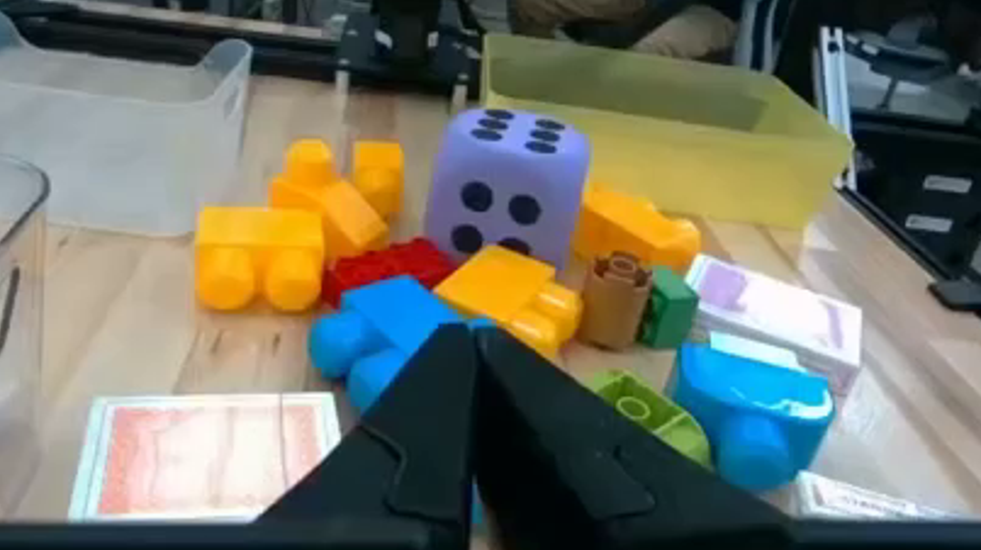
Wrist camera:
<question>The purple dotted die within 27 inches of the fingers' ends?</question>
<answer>yep</answer>
